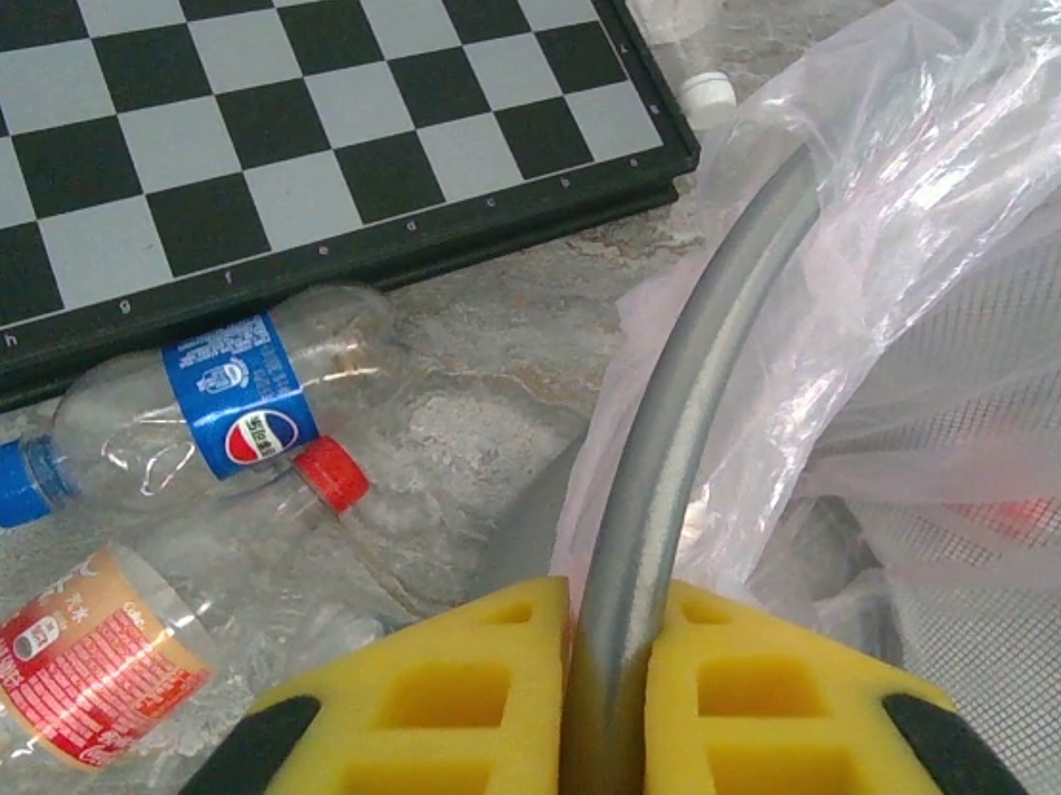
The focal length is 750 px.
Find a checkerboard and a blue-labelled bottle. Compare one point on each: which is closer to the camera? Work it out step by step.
Checkerboard: at (209, 130), depth ≈ 32.5 cm
Blue-labelled bottle: at (153, 427), depth ≈ 27.6 cm
Compare the depths: 27.6 < 32.5
Answer: blue-labelled bottle
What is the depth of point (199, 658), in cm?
26.2
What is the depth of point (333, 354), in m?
0.30
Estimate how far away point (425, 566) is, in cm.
33.4
